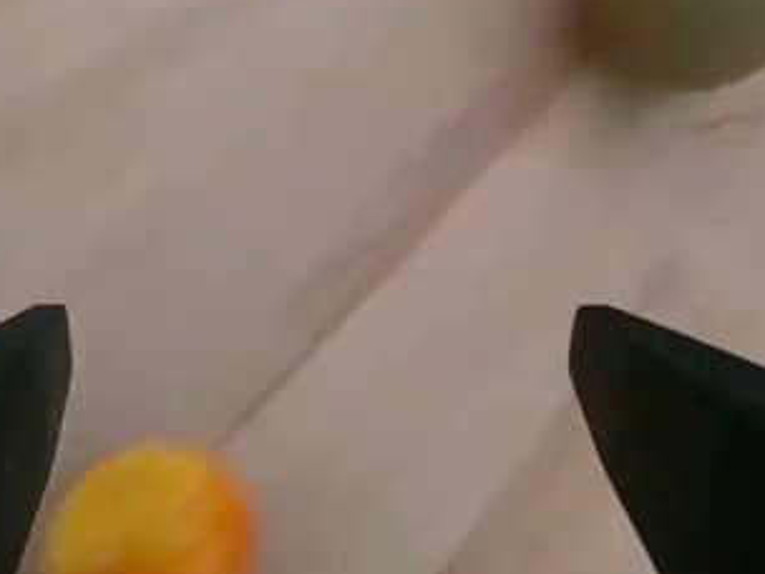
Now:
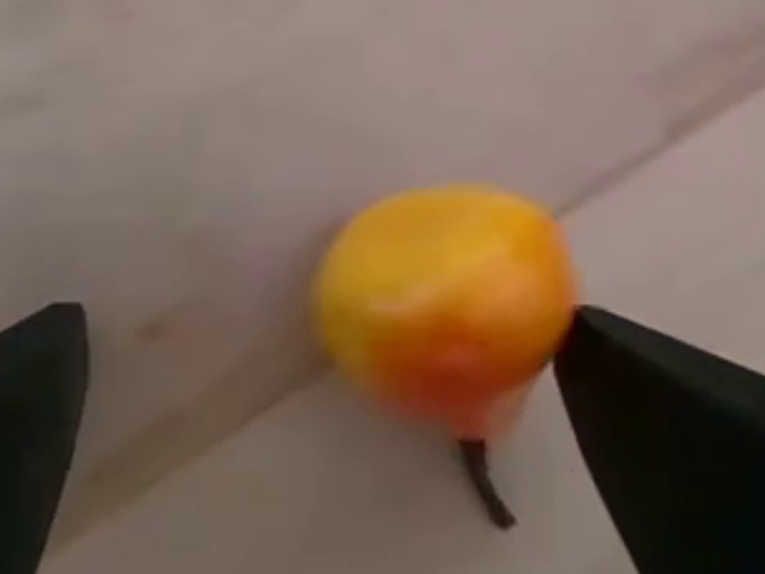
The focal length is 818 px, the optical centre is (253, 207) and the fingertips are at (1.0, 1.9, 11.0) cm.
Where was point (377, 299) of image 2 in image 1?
[94, 555]
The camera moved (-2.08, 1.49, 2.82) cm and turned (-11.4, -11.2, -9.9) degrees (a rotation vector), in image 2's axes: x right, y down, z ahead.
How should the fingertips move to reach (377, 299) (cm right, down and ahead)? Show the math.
Same point in image 1: (94, 555)
Lens distortion: small
With the camera's turn undone = (94, 555) rotated by (11.4, 11.2, 9.9) degrees = (221, 354)
Shift in x = 221 - 377 = -156 px
Pixels from centre = 221 - 253 = -32 px
Depth = (focal length · move right - pixels from centre · move ahead) / shift = (818 · (-2.08) - (-32) · 2.82) / (-156) = (-1701.44 - (-90.24)) / (-156) = -1611.2 / (-156) = 10.3 cm
Right of the camera = (x - centre x) · depth / focal length = (377 - 253) · 10.3 / 818 = 1.6 cm
Down from the camera = (y - centre y) · depth / focal length = (299 - 207) · 10.3 / 818 = 1.2 cm
Offset = (right, down, depth) - fingertips = (1.6, 1.2, 10.3) - (1.0, 1.9, 11.0) = (0.6, -0.7, -0.7) cm
Would closing now pinch that exact spot? yes
